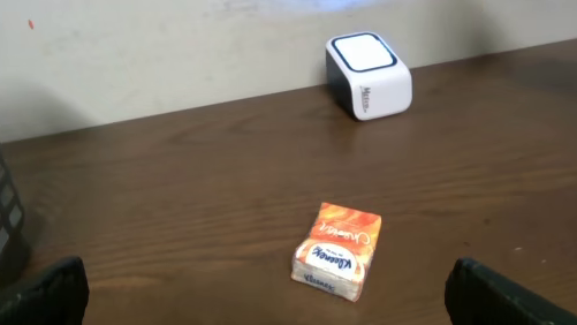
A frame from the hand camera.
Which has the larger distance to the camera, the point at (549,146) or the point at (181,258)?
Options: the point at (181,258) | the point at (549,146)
the point at (549,146)
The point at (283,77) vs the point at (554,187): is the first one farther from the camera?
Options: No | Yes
Yes
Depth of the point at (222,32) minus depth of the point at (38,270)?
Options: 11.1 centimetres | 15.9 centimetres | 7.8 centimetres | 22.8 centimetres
22.8 centimetres
